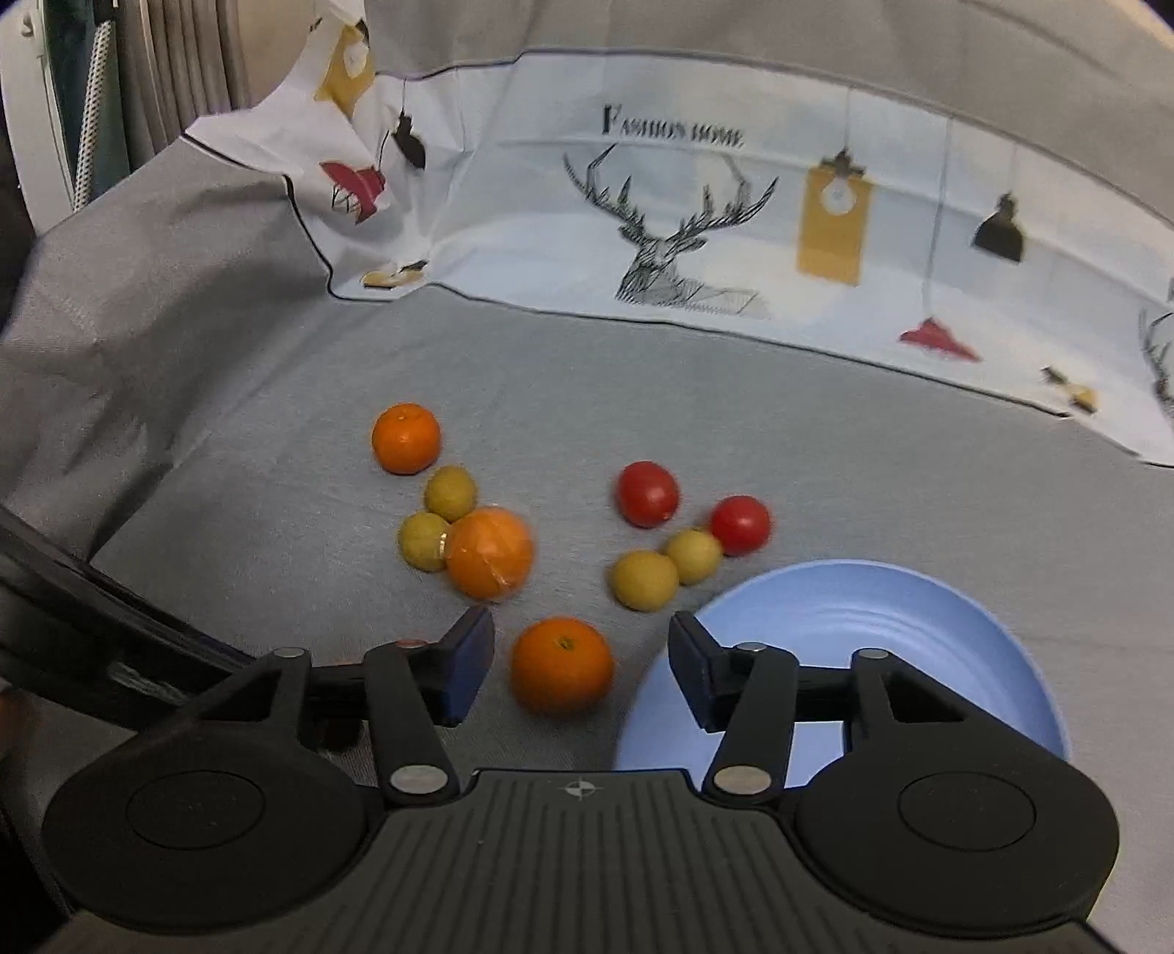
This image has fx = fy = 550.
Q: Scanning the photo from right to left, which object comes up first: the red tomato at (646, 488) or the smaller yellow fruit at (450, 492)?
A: the red tomato
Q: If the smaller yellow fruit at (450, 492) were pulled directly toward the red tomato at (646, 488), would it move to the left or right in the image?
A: right
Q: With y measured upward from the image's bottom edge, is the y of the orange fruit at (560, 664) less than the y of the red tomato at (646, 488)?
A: yes
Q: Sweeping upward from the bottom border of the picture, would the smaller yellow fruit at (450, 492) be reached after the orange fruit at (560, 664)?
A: yes
